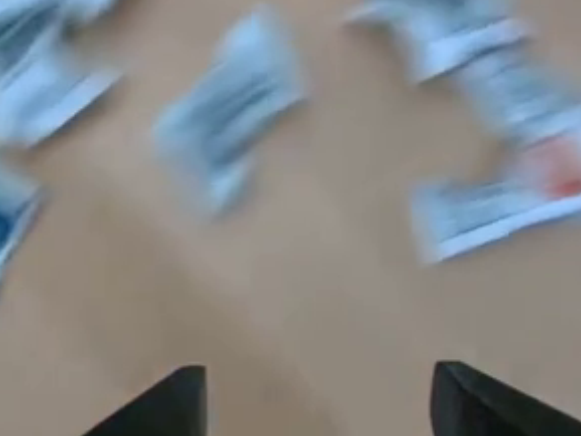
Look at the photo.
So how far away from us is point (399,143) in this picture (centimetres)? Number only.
21.7
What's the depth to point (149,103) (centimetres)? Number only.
22.3
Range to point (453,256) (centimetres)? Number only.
21.2
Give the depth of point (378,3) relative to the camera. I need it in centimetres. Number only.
20.9
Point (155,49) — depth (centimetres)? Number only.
22.5
